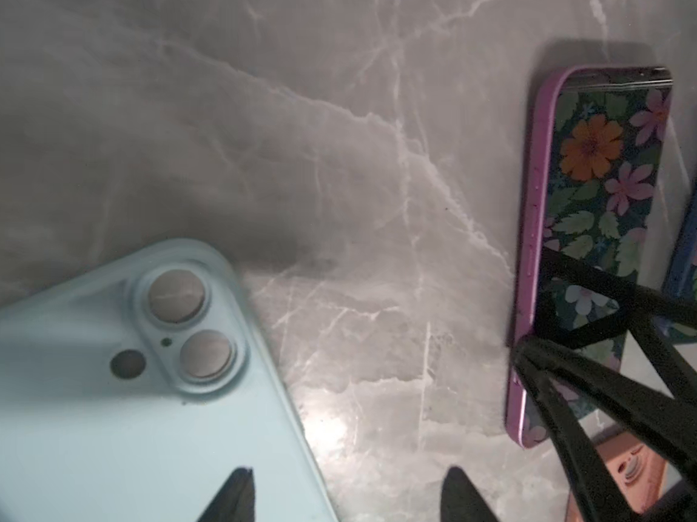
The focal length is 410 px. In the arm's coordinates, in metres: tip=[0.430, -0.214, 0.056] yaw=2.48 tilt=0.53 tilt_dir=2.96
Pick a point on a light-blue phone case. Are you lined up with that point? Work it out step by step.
Light-blue phone case: at (74, 428)
Going straight down, the gripper lands at: (288, 406)
Error right in the image ≈ -0.056 m
Error up in the image ≈ 0.010 m (as if seen from straight overhead; perspective puts the point's pixel below the landing spot)
Image right, in the arm's axes = (cos(yaw), sin(yaw)) = (cos(2.48), sin(2.48)) = (-0.789, 0.614)
Image up, in the arm's axes = (-sin(yaw), cos(yaw)) = (-0.614, -0.789)
Move = error right × image right + error up × image up = -0.056 × (-0.789, 0.614) + 0.010 × (-0.614, -0.789) = (0.038, -0.042) m
Target = tip + move = (0.430, -0.214) + (0.038, -0.042) = (0.468, -0.256) m
Distance to move = √(0.038² + (-0.042)²) = 0.057 m
Lined up (within 0.02 m)? 0.057 ≥ 0.02, so no
